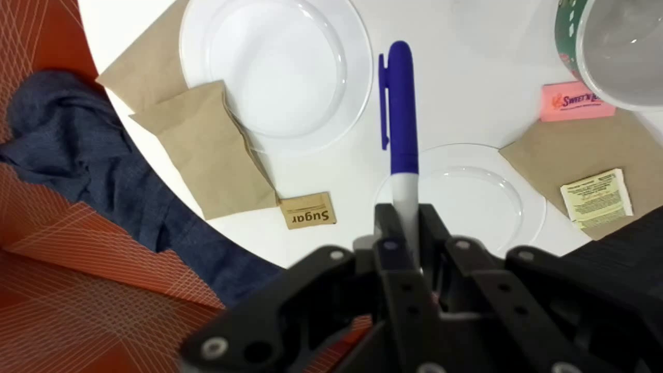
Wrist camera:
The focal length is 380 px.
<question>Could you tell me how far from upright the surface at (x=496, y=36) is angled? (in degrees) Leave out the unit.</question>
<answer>90</answer>
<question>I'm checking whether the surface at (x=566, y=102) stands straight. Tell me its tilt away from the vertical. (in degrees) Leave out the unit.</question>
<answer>86</answer>
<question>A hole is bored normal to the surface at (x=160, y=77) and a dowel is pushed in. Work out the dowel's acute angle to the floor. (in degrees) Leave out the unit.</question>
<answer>89</answer>
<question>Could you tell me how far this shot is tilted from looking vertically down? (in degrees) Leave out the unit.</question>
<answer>34</answer>
